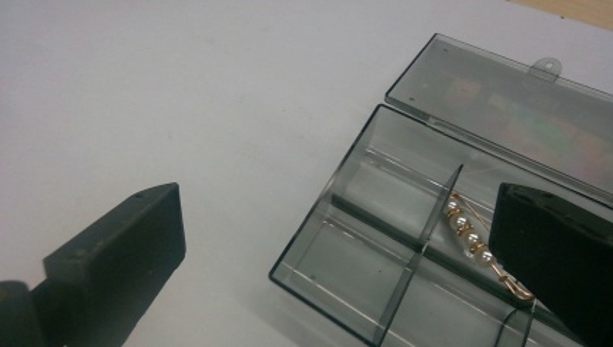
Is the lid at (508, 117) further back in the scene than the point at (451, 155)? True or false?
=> True
